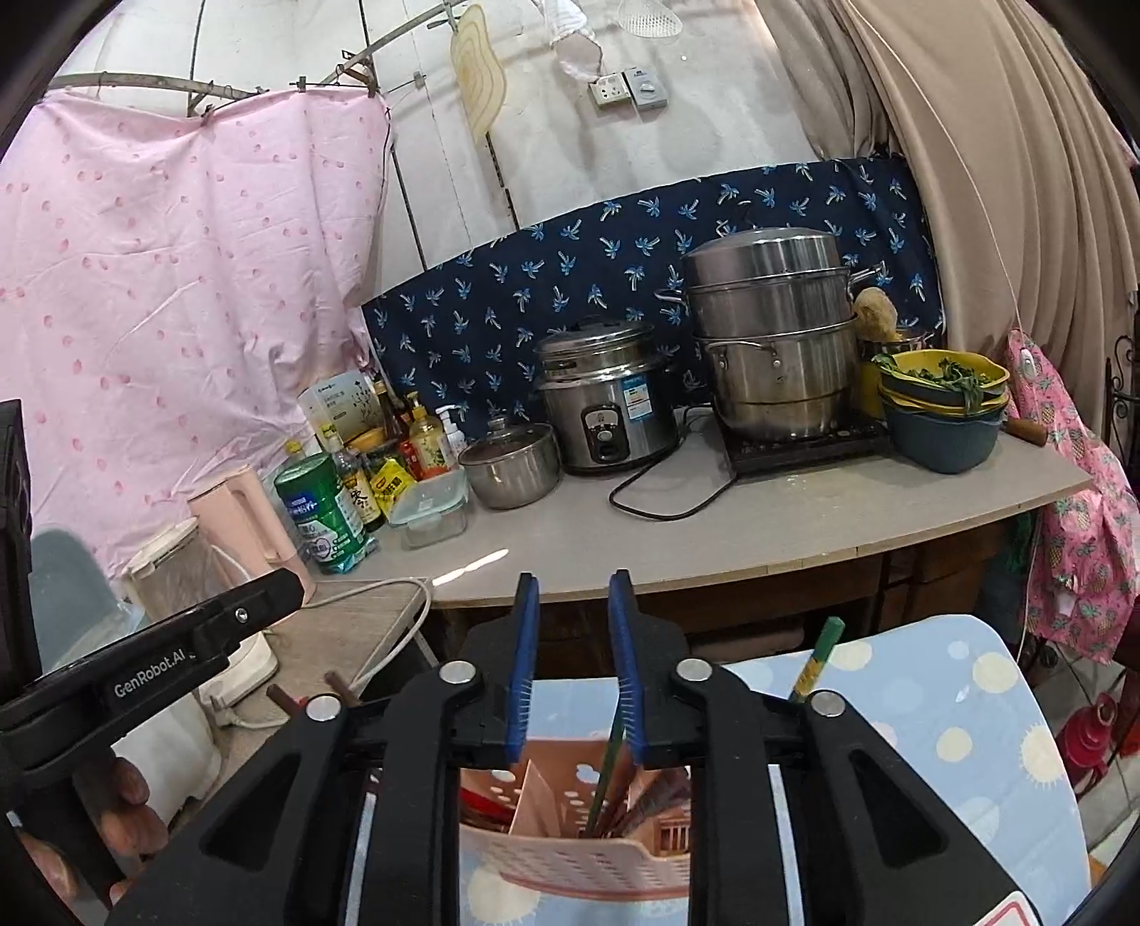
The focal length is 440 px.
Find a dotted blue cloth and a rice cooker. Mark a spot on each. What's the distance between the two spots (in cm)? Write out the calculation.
Dotted blue cloth: pixel (457, 333), depth ≈ 104.5 cm
Rice cooker: pixel (603, 387), depth ≈ 73.8 cm
Gap across the image ≈ 40.4 cm
Depth gap = 104.5 - 73.8 = 30.7 cm
Total distance = √(gap across the image² + depth gap²) = √(40.4² + 30.7²) = 50.7 cm
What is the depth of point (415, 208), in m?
1.001
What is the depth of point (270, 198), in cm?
67.4
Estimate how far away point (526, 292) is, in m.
0.959
